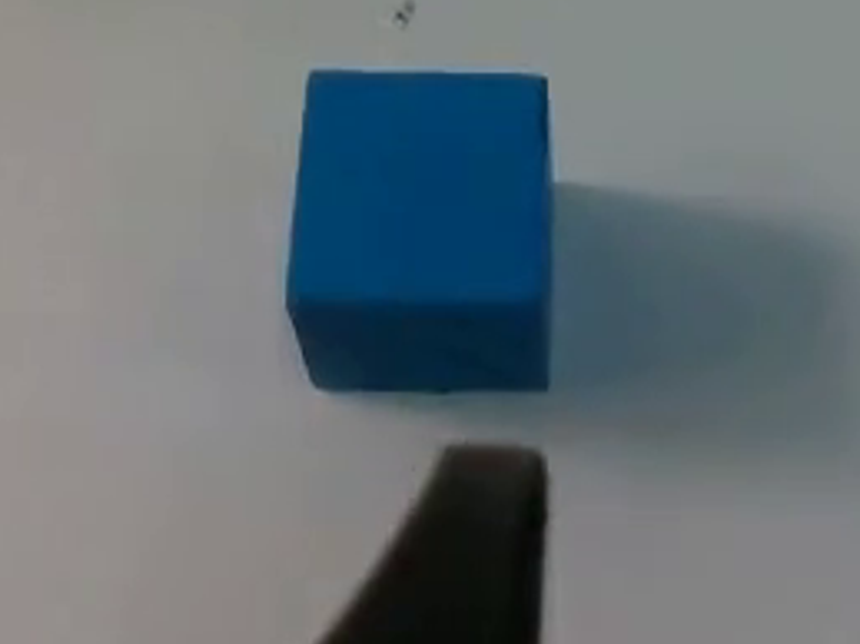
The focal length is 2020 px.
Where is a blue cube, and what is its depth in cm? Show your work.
Position in the image: (423, 177)
Opposite edges: (418, 74), (418, 390)
Span in the image = 390 − 74 = 316 px
True span ≈ 6.7 cm
Distance from the camera = focal length × true span / span in the image = 2020 × 6.7 / 316 = 42.8 cm
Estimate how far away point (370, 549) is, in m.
0.411
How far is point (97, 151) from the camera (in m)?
0.459
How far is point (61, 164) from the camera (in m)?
0.457
